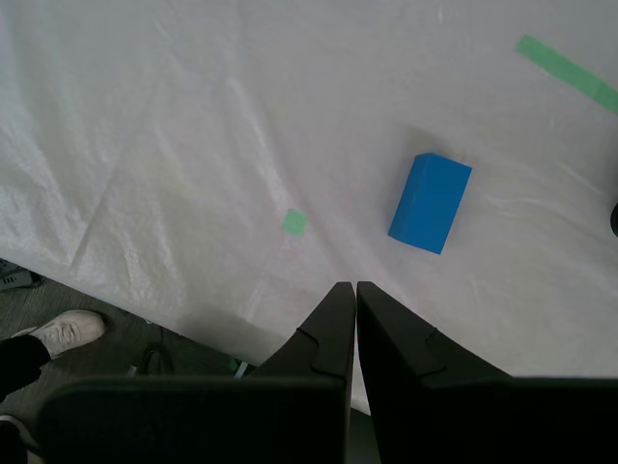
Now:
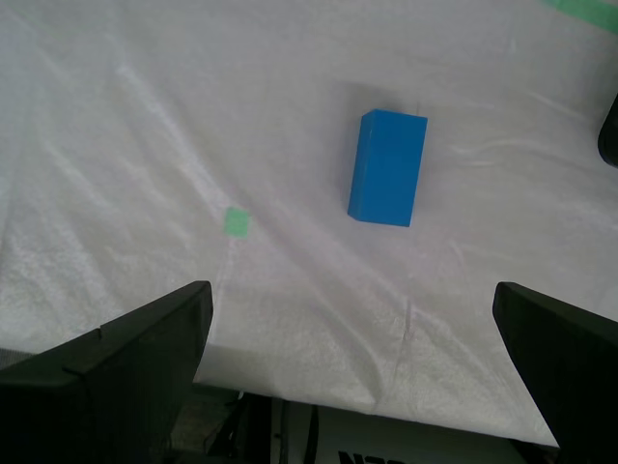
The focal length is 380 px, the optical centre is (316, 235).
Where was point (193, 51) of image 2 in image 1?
[290, 77]
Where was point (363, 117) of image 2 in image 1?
[416, 157]
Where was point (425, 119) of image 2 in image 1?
[470, 168]
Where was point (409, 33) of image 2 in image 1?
[468, 96]
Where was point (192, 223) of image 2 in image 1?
[257, 216]
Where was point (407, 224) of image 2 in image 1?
[438, 252]
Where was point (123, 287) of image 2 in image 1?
[187, 258]
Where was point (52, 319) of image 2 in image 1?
[123, 272]
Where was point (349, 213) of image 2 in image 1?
[389, 233]
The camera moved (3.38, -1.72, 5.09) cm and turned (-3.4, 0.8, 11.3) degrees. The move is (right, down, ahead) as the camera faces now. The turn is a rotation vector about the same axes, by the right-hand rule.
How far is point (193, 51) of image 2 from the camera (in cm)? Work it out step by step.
Match in image 1: (290, 77)
Lens distortion: small
With the camera's turn undone = (290, 77) rotated by (3.4, -0.8, -11.3) degrees = (250, 59)
Disparity in x = 250 - 193 = 57 px
Pixels from centre = 250 - 316 = -66 px
Depth = (focal length * move right - pixels from centre * move ahead) / disparity = (380 * 3.38 - (-66) * 5.09) / 57 = (1284.4 - (-335.94)) / 57 = 1620.34 / 57 = 28.4 cm
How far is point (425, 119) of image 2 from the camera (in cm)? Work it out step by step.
Match in image 1: (470, 168)
Lens distortion: small
With the camera's turn undone = (470, 168) rotated by (3.4, -0.8, -11.3) degrees = (448, 116)
Disparity in x = 448 - 425 = 23 px
Pixels from centre = 448 - 316 = 132 px
Depth = (focal length * move right - pixels from centre * move ahead) / disparity = (380 * 3.38 - 132 * 5.09) / 23 = (1284.4 - 671.88) / 23 = 612.52 / 23 = 26.6 cm
